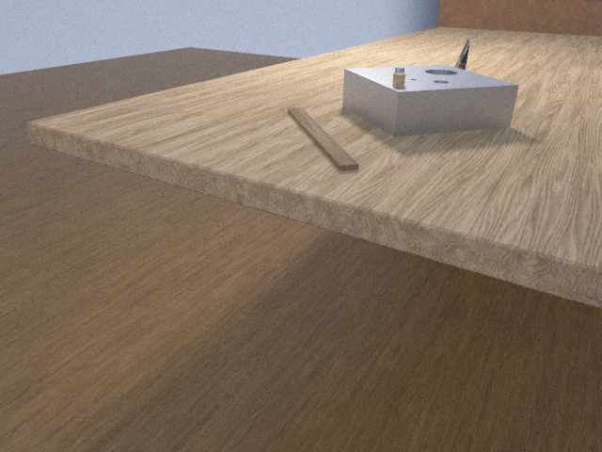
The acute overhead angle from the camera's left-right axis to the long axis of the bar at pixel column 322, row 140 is 76 deg.
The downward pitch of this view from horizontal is 27 deg.
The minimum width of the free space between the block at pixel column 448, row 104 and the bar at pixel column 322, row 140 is 70 millimetres.
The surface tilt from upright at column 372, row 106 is 0 deg.
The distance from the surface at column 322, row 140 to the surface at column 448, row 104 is 165 millimetres.
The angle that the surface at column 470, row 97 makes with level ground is 90 deg.
